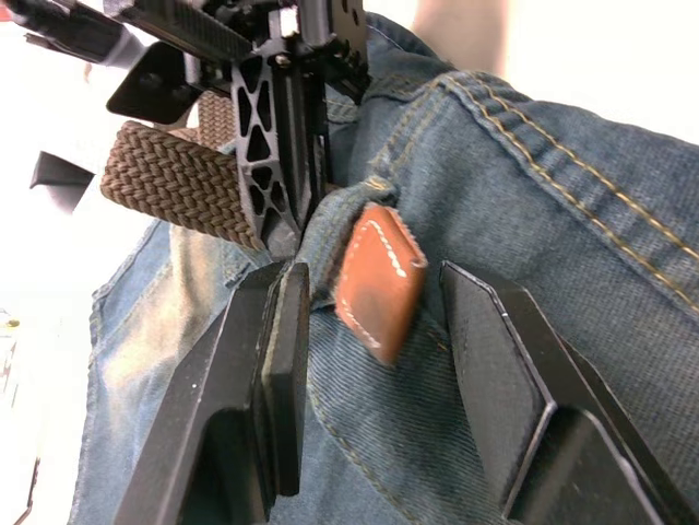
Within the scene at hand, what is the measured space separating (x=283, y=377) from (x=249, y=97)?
0.352 ft

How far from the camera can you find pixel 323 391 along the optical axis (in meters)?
0.116

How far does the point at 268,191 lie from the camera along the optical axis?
138 millimetres

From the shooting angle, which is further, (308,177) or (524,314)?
(308,177)

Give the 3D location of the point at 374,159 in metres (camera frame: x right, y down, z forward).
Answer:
(0.009, -0.032, 0.135)

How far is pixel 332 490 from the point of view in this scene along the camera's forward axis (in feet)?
0.414

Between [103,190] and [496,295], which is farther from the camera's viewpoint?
[103,190]

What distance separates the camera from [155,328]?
30.5 centimetres

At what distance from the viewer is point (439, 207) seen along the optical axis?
0.364 feet

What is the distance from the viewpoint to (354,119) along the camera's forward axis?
0.179 metres

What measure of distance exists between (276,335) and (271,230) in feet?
0.268

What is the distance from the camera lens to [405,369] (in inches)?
4.11

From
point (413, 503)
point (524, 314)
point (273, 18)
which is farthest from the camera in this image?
point (273, 18)

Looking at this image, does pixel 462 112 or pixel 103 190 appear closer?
pixel 462 112

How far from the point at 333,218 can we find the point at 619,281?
0.070 m

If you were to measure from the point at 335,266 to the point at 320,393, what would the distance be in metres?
0.035

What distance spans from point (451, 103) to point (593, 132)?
0.119ft

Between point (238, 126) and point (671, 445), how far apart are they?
13.9 centimetres

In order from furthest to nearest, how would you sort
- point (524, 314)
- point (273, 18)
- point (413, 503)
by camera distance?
point (273, 18) > point (413, 503) > point (524, 314)

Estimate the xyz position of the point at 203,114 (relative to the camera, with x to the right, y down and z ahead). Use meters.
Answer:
(-0.070, -0.074, 0.214)

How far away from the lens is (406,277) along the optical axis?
0.092 m

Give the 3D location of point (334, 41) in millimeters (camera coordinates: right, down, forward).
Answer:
(-3, -68, 130)

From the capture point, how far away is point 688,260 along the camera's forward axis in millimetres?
77
